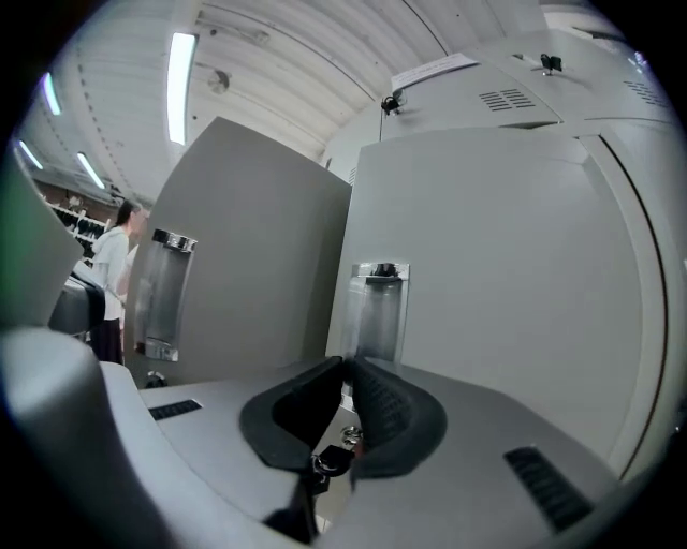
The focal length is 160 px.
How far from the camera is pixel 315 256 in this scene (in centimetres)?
19.0

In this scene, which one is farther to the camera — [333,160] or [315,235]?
[333,160]

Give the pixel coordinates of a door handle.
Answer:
[376, 306]

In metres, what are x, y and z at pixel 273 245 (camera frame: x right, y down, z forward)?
(-0.077, -0.032, 0.160)

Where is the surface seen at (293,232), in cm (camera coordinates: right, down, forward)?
(-6.0, -4.9, 17.5)

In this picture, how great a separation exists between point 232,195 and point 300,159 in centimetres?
10.2

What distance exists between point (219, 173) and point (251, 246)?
0.282 ft

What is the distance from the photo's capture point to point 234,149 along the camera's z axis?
5.16 inches

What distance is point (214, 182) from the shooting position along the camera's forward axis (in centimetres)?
12.1

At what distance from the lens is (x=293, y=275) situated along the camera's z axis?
0.172m

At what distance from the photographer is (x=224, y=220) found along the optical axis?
0.426ft

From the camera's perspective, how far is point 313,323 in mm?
184

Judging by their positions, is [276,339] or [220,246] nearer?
[220,246]

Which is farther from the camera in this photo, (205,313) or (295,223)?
(295,223)

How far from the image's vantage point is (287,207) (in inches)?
6.72

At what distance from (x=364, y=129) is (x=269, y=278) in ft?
1.581

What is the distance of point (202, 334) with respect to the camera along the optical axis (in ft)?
0.366

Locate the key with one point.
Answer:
[327,462]

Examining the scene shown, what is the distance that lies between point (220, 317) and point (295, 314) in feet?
0.247
